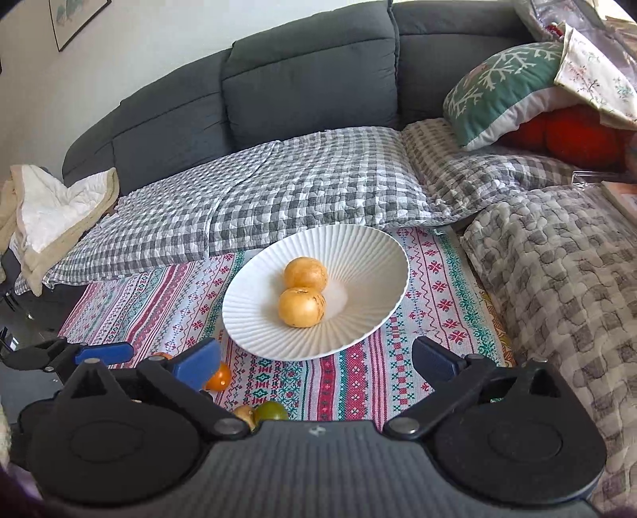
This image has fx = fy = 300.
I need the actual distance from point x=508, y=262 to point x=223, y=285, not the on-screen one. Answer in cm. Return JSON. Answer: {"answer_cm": 38.2}
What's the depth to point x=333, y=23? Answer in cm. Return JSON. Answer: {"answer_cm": 66.8}
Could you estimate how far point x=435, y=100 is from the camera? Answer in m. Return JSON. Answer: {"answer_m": 0.689}
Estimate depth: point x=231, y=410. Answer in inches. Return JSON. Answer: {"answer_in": 10.4}
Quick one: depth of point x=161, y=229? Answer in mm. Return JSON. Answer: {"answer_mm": 531}
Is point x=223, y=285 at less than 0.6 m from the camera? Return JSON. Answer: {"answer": true}
